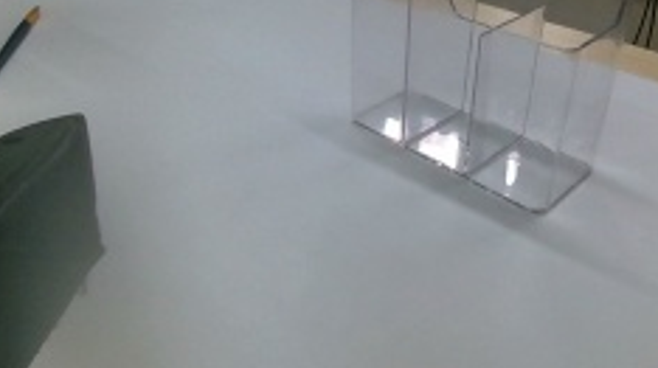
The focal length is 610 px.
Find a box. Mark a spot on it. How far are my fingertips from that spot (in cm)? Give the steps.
Where the fingertips would meet: at (381, 141), depth ~ 11.2 cm
Box: at (515, 102), depth ~ 27.7 cm
Ahead = object depth - fingertip depth = 27.7 - 11.2 = 16.5 cm
Right of the fingertips ~ 7.4 cm
Down from the fingertips ~ -0.5 cm
Straight-line distance = sqrt(ahead**2 + right**2 + down**2) = sqrt(16.5**2 + 7.4**2 + (-0.5)**2) = 18.1 cm
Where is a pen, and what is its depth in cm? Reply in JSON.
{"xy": [18, 35], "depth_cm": 47.1}
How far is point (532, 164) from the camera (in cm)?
28.5
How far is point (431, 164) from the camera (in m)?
0.33
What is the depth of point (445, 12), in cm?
28.7
